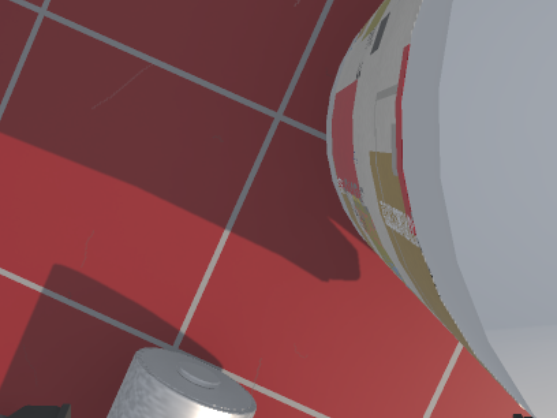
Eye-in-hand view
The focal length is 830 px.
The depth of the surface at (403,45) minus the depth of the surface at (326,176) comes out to -4 inches.
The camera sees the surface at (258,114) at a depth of 7 inches.
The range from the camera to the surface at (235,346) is 7 inches.
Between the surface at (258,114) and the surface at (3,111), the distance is 2 inches.
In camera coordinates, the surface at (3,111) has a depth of 7 inches.
